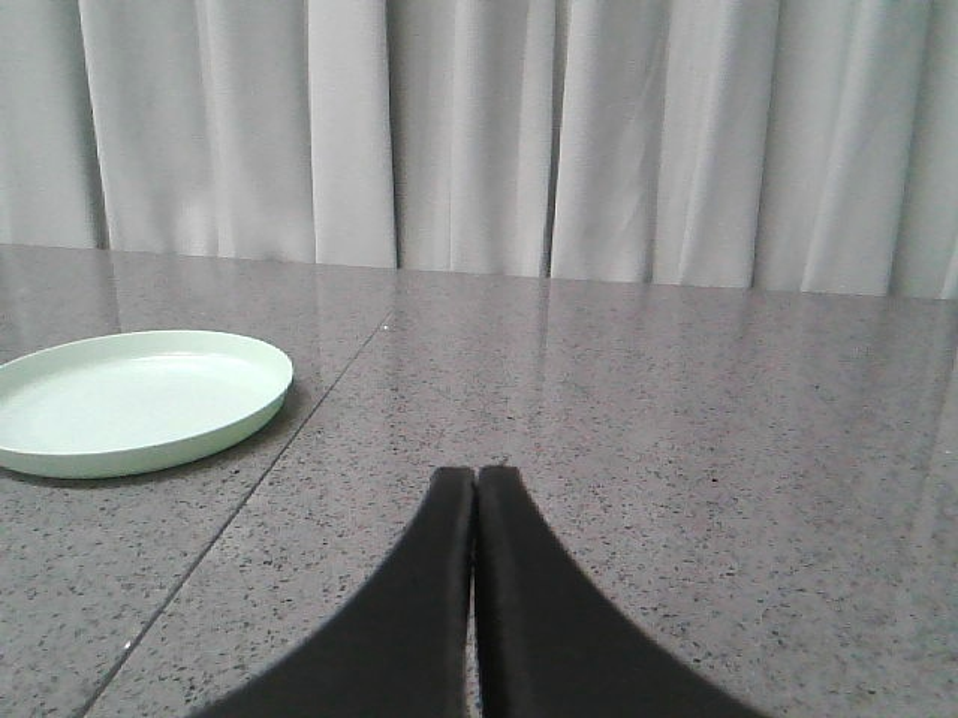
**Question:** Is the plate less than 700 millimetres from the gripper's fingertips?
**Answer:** yep

